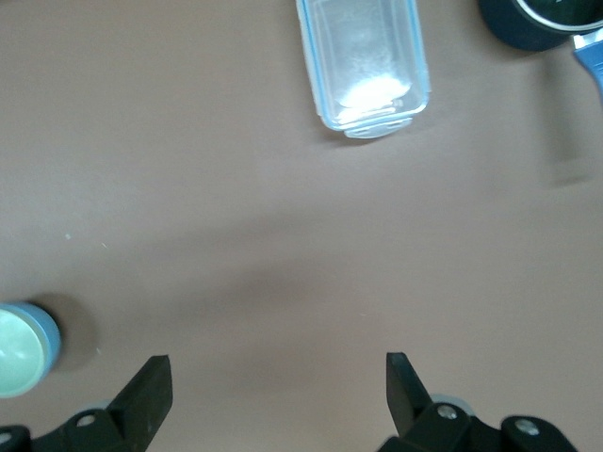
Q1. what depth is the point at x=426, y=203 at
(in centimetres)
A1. 53.6 cm

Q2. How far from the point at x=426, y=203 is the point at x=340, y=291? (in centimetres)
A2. 18.3 cm

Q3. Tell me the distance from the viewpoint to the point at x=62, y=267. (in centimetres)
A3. 57.8 cm

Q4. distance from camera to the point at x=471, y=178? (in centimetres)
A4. 52.9 cm

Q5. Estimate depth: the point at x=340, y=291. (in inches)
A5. 22.1 in

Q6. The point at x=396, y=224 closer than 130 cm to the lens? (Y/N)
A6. Y

